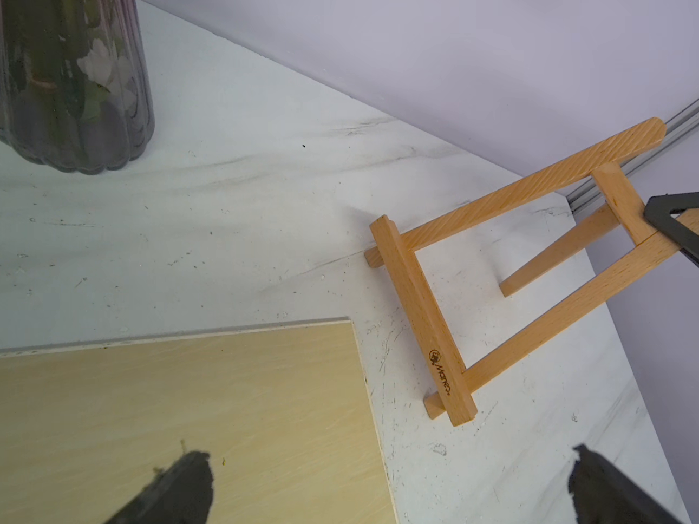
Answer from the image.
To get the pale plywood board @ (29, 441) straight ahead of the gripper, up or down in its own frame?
In gripper coordinates, pointing straight at the pale plywood board @ (29, 441) requires the gripper to move down.

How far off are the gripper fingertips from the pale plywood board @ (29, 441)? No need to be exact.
Straight-line range from the fingertips to the pale plywood board @ (29, 441): 24 cm.

